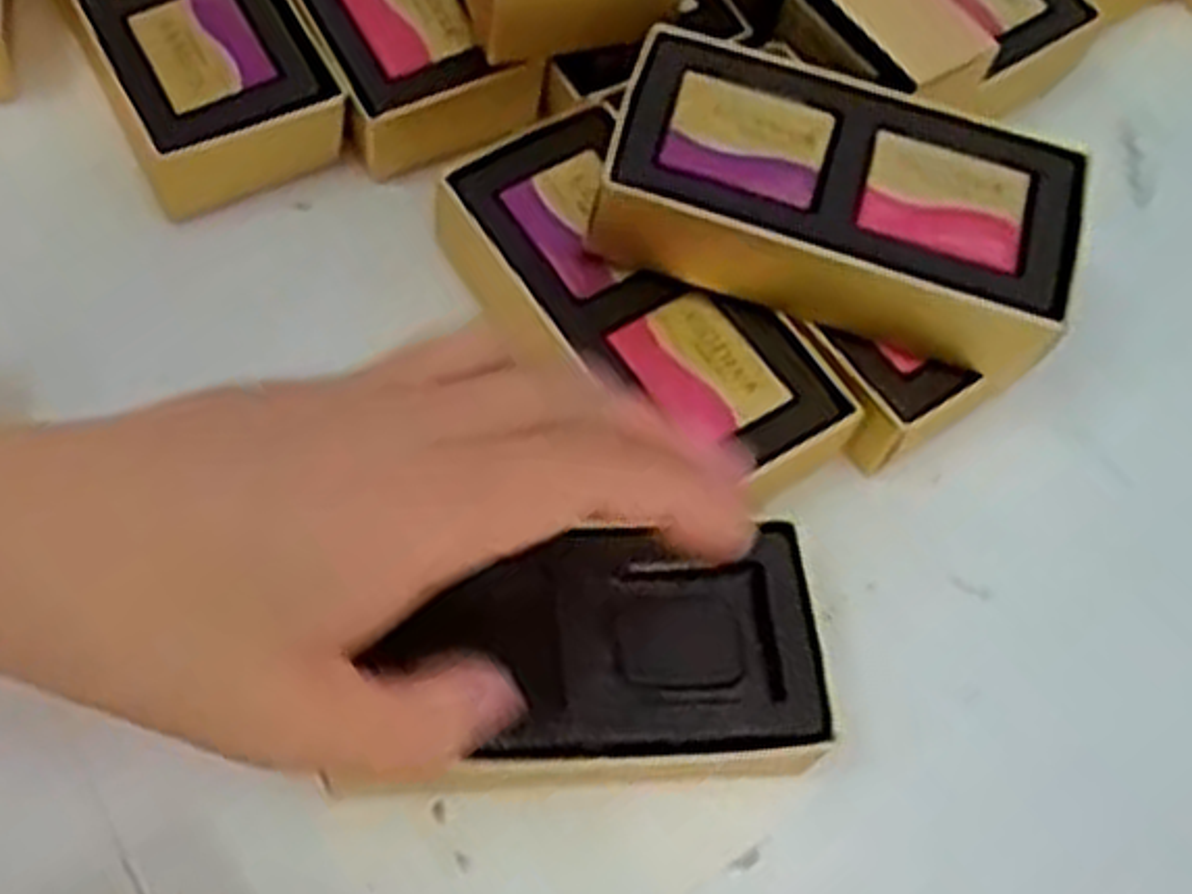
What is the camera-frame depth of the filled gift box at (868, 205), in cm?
37.1
